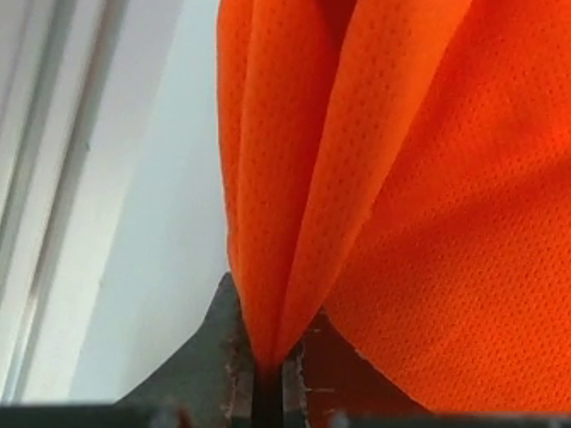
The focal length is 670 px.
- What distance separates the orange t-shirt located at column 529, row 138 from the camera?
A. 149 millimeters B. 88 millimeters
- A
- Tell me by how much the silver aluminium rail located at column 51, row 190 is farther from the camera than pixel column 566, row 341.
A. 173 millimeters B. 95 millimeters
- B
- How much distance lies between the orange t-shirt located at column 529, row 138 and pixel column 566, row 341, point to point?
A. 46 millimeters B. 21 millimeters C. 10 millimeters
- A
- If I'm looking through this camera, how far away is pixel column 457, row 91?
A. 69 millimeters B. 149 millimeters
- B
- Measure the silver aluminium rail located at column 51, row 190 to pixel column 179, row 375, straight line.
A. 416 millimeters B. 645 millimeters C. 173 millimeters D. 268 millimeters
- C
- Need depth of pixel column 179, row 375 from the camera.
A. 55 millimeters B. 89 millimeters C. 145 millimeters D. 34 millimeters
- B
